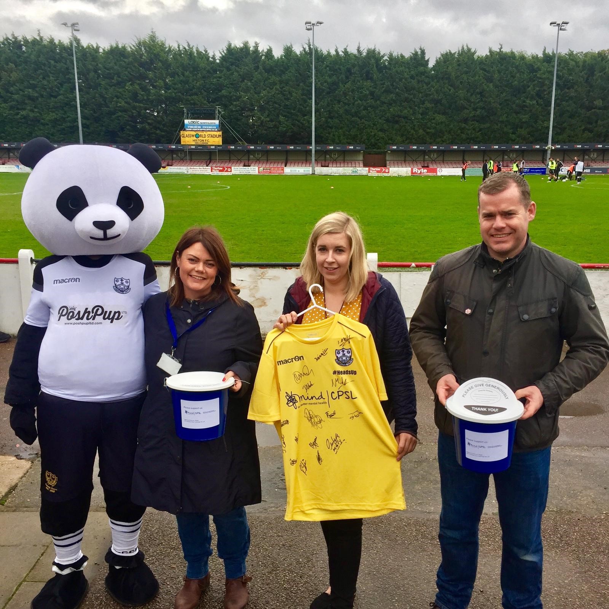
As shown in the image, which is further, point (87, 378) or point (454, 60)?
point (454, 60)

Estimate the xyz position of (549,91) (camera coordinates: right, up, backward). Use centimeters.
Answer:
(2927, 2541, -6675)

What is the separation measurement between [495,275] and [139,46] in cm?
7646

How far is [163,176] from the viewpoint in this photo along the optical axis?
45.2 meters

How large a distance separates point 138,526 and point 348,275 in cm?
186

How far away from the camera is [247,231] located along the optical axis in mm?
15023

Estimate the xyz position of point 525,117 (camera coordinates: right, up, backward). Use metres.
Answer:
(26.36, 22.32, -66.62)

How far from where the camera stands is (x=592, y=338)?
245 cm

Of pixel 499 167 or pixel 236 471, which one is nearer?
pixel 236 471

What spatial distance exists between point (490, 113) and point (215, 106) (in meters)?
33.6

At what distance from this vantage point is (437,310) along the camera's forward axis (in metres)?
2.78

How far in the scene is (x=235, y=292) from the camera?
299 centimetres

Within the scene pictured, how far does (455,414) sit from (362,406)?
44 centimetres

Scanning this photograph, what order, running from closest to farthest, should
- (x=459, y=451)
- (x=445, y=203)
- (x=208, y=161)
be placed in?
(x=459, y=451)
(x=445, y=203)
(x=208, y=161)

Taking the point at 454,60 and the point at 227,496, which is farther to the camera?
the point at 454,60

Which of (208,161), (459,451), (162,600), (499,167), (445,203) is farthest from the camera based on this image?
(208,161)

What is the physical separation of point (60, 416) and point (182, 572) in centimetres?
116

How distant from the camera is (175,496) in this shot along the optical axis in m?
2.75

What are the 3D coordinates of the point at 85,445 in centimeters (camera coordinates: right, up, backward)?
(-114, -74, -293)

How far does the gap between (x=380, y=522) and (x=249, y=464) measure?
129 centimetres

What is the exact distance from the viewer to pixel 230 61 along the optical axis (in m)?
70.5

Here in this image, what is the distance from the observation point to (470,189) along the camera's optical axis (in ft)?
99.2

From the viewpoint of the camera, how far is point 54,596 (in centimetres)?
290
